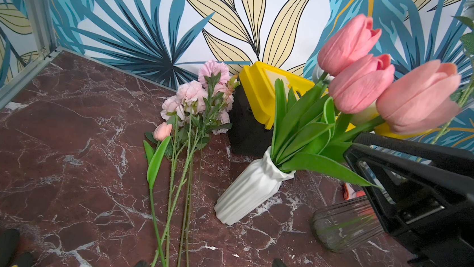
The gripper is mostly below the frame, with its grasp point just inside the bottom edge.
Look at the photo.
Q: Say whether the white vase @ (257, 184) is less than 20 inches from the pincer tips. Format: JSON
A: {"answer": true}
